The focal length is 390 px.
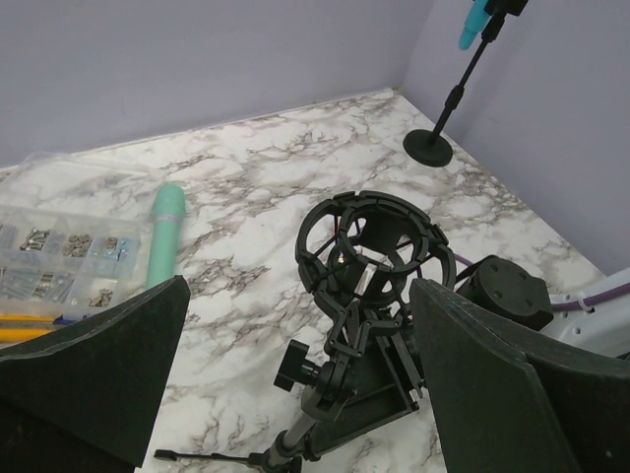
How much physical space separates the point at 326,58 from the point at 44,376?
2.701 ft

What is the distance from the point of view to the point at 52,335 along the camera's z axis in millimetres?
91

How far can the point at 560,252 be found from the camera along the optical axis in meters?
0.724

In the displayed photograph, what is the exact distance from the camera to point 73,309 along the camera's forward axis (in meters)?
0.443

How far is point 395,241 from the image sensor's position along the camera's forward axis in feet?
0.788

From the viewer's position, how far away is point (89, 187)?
1.921 ft

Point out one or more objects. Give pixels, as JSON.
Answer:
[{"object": "shock mount", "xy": [366, 246]}]

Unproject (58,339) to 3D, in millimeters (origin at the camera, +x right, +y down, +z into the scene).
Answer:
(-60, 23, 88)

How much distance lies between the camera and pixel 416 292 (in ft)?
0.464

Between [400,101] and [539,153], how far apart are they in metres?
0.340

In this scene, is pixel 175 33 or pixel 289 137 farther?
pixel 289 137

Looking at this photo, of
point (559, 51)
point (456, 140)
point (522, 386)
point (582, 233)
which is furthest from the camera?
point (456, 140)

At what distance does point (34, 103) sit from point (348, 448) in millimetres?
624

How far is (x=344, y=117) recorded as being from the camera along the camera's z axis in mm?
846

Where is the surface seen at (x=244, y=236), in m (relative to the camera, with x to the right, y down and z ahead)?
(-0.112, -0.008, 0.592)

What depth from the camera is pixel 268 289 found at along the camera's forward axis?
1.783 ft

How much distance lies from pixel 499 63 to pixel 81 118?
0.778 m

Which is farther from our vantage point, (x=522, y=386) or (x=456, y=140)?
(x=456, y=140)
